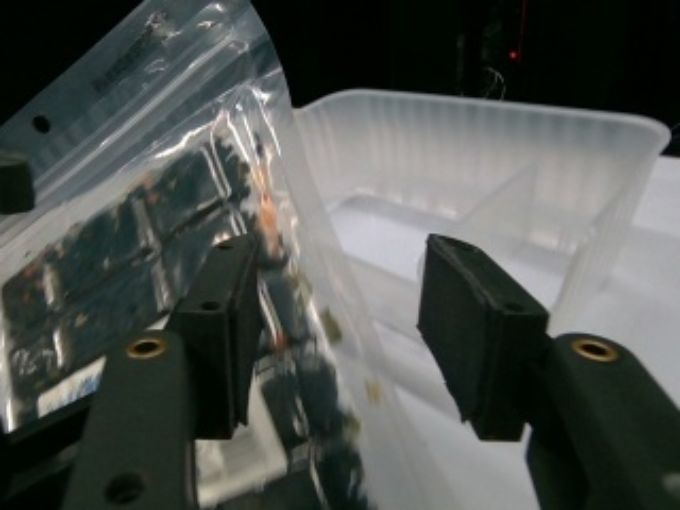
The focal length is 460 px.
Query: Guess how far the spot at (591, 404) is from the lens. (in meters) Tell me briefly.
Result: About 0.059 meters from the camera.
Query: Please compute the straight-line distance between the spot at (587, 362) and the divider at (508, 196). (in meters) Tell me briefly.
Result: It's about 0.237 meters.
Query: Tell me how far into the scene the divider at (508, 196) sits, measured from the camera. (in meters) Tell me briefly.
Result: Approximately 0.290 meters.
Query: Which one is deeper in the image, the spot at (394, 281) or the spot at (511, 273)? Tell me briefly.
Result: The spot at (511, 273) lies farther out.
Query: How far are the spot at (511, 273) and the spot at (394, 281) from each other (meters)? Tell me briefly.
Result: Around 0.104 meters, point to point.
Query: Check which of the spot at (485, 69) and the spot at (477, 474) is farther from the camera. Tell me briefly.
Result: Looks like the spot at (485, 69).
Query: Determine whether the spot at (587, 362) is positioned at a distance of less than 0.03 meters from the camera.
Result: No
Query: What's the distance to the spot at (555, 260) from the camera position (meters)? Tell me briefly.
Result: It's about 0.317 meters away.
